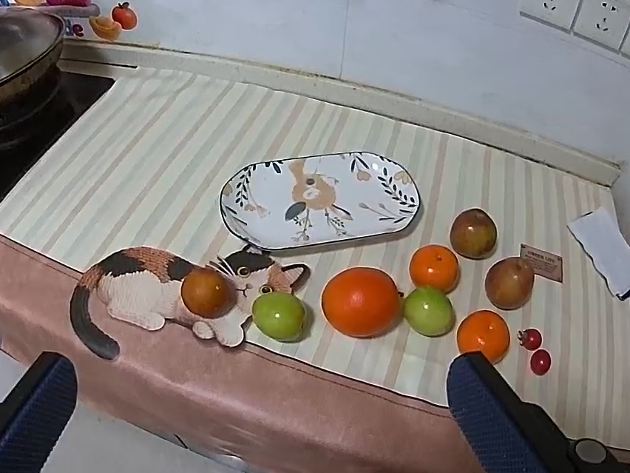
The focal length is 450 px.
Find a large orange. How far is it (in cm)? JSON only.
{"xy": [361, 299], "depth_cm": 47.3}
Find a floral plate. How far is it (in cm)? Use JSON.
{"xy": [295, 202], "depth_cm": 63.2}
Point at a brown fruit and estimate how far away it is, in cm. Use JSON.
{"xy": [509, 279], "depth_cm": 49.1}
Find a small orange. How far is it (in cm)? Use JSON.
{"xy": [435, 266], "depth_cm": 51.6}
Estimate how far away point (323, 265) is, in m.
0.572
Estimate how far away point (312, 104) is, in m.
0.795
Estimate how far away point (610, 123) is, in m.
0.589
